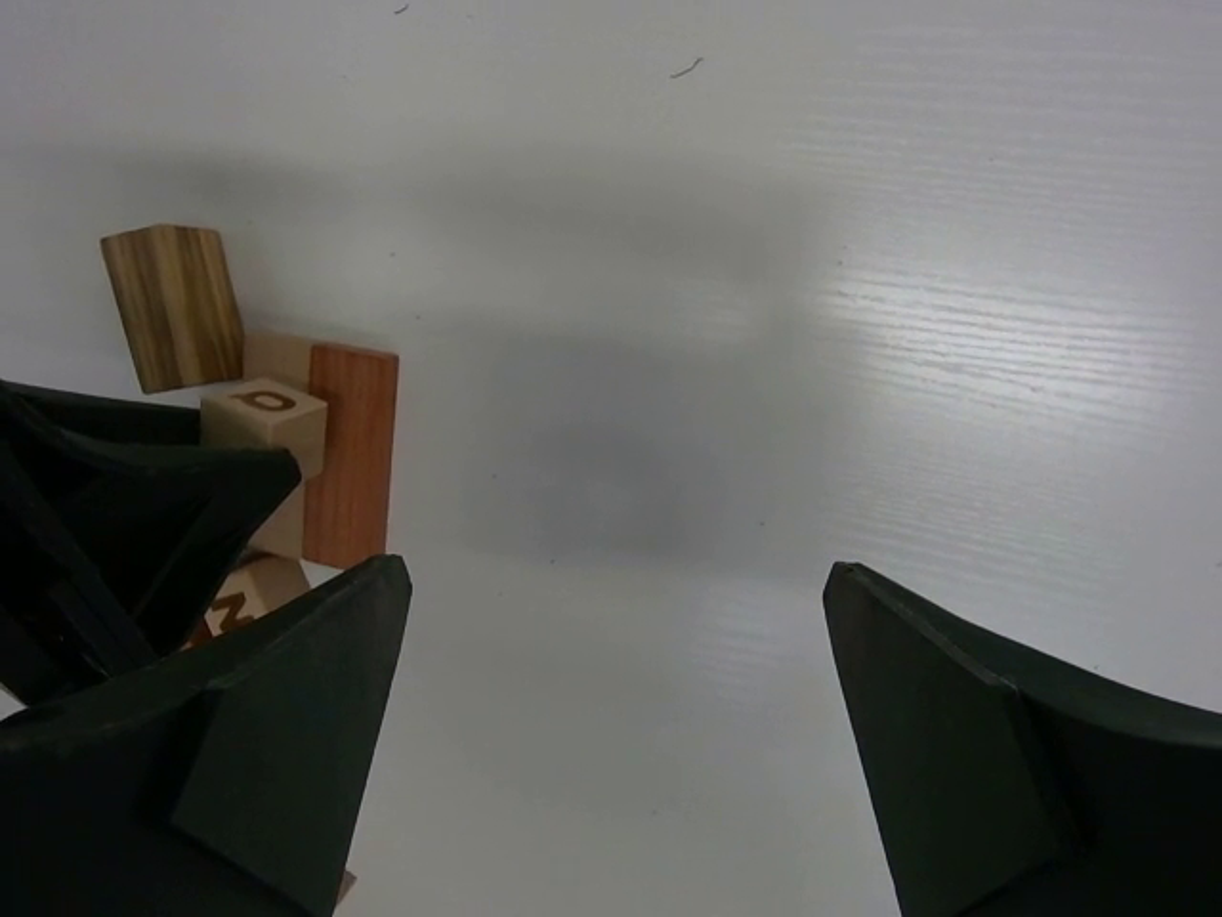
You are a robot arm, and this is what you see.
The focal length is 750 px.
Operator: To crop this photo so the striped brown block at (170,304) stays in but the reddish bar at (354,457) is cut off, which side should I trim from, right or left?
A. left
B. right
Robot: B.
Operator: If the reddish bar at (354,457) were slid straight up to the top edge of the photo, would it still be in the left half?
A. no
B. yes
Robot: B.
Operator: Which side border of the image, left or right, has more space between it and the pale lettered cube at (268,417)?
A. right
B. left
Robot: A.
